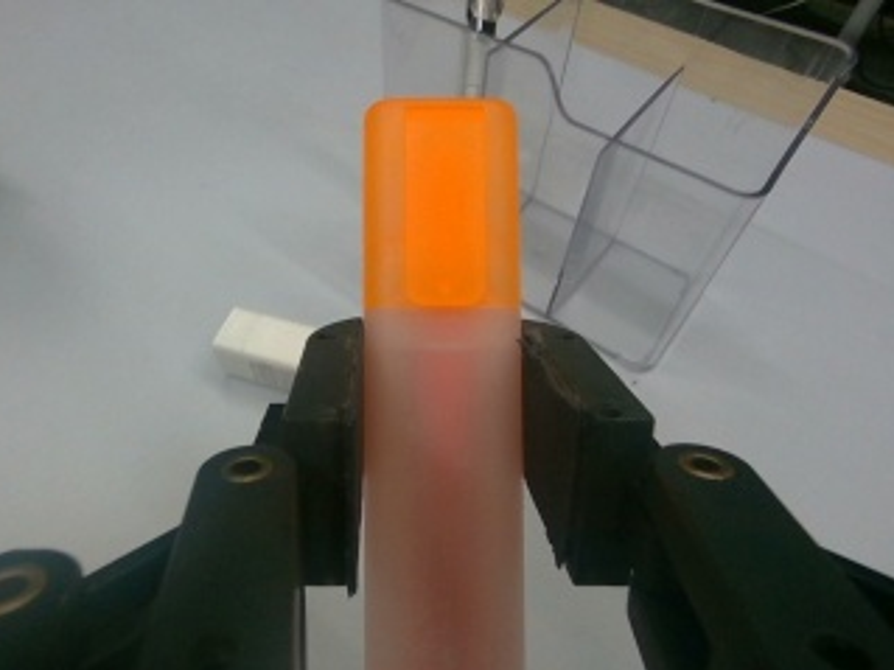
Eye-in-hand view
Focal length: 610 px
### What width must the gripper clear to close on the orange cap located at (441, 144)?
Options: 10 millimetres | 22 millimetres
22 millimetres

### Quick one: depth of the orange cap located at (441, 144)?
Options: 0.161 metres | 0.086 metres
0.086 metres

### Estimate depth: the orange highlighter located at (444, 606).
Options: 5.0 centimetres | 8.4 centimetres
8.4 centimetres

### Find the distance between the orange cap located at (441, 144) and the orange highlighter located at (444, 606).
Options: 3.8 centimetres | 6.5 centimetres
6.5 centimetres

